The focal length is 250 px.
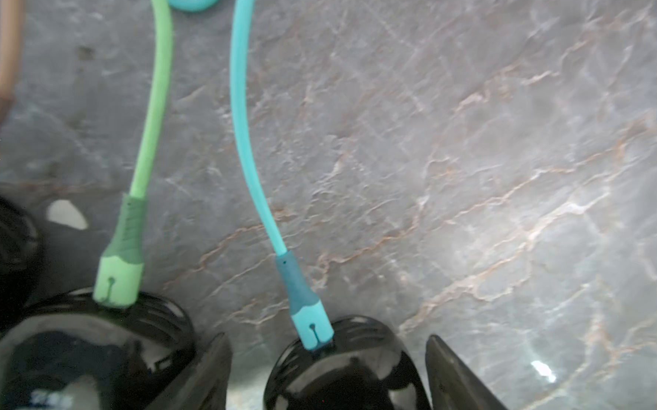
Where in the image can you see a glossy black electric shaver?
(346,382)

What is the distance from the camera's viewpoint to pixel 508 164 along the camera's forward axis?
102mm

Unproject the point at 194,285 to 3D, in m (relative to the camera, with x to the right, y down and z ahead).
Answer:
(-0.049, 0.027, 0.090)

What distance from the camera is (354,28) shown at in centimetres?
8.9

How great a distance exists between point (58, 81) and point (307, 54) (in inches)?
3.09

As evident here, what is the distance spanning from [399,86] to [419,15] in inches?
0.97

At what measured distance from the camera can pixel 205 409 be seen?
0.08 meters

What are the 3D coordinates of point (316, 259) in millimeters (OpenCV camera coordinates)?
(-4, 20, 95)

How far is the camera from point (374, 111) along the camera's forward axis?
0.09 metres

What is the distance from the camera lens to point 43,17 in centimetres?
7.6

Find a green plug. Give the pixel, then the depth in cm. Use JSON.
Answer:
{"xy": [120, 273], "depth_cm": 7.1}

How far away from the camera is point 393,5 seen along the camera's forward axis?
0.09 meters

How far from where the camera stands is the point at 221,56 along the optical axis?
8.4cm

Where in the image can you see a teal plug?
(311, 323)

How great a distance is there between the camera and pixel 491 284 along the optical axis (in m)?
0.11

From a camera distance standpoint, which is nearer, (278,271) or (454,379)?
(454,379)

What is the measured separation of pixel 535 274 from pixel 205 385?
0.14 metres

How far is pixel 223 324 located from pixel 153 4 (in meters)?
0.10
